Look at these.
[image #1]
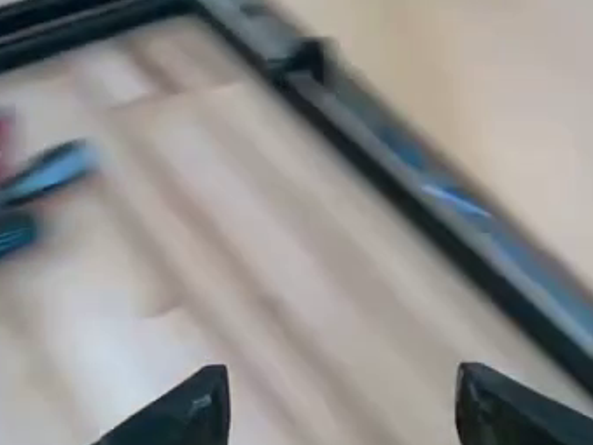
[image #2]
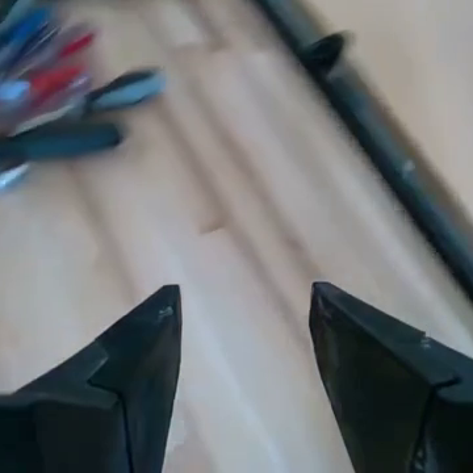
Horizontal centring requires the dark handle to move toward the right.
